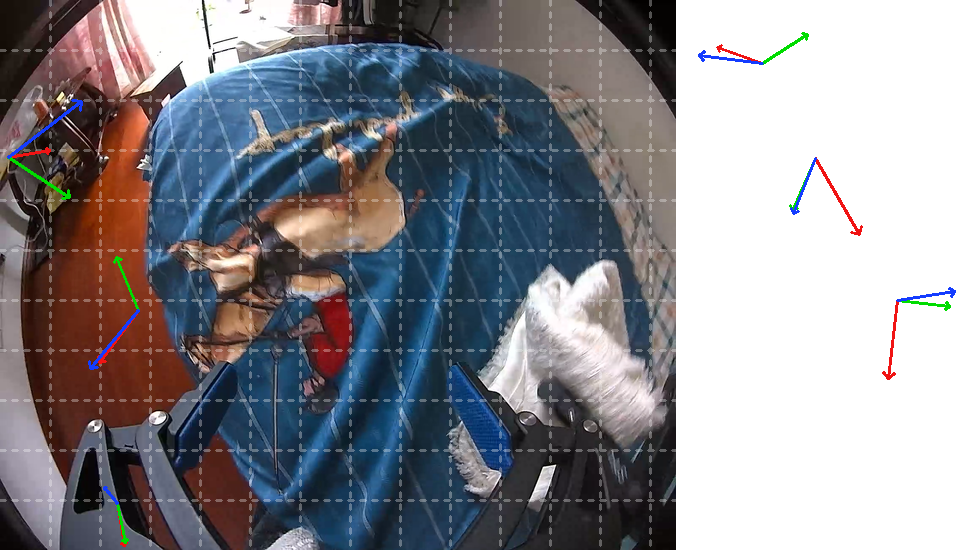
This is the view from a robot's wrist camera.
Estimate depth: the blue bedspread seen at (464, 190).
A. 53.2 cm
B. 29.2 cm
B

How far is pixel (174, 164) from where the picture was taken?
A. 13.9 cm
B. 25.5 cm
B

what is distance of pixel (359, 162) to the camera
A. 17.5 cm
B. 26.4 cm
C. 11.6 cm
B

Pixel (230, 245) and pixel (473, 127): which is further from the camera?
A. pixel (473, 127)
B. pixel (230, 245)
A

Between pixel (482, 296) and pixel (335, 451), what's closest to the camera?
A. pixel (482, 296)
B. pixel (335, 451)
B

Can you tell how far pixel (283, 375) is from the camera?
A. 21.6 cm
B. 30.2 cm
A

